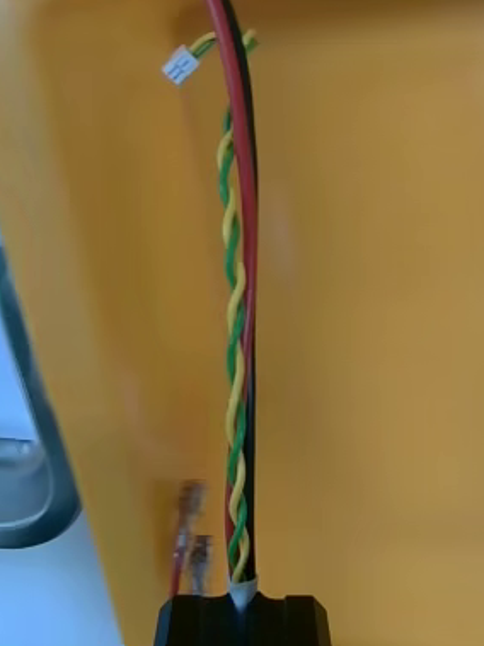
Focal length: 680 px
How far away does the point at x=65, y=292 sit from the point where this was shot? approx. 5.2 inches
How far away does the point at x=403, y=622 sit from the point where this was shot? approx. 9.6 inches
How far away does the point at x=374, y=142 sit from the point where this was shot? approx. 6.6 inches
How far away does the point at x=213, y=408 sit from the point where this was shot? approx. 7.7 inches
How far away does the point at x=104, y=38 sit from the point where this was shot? approx. 5.0 inches
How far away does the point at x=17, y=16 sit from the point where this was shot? approx. 4.2 inches
